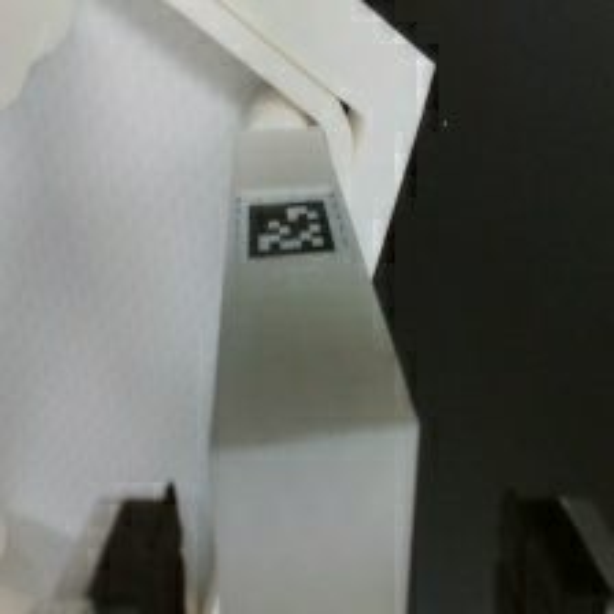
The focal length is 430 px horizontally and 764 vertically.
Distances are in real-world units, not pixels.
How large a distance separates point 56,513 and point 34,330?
2.43 inches

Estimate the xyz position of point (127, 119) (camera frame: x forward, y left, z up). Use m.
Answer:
(0.186, 0.079, 0.044)

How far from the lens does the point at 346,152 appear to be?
0.170 metres

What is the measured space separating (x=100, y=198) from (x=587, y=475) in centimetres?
27.9

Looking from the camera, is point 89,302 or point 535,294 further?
point 535,294

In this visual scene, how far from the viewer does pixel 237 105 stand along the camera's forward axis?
0.187 metres

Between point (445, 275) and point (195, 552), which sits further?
point (195, 552)

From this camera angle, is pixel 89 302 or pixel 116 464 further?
pixel 116 464

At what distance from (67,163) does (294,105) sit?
0.336 feet

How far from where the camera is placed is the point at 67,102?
183mm

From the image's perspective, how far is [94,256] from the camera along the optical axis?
0.654ft

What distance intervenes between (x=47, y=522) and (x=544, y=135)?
276 mm

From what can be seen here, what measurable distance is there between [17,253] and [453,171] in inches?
7.98

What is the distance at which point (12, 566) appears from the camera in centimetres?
23.8

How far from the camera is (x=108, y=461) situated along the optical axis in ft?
0.741

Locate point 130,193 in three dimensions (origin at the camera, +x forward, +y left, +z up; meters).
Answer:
(0.194, 0.081, 0.027)

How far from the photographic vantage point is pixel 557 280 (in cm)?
22.5

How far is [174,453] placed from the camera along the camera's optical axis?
0.227 metres

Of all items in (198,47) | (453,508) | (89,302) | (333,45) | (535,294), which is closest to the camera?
(333,45)

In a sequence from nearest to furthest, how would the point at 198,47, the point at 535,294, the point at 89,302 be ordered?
the point at 198,47, the point at 89,302, the point at 535,294

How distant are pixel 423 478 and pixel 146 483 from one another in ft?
0.504

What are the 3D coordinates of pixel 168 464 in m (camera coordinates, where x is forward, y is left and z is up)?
(0.229, 0.075, -0.048)

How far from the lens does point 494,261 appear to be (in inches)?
8.65
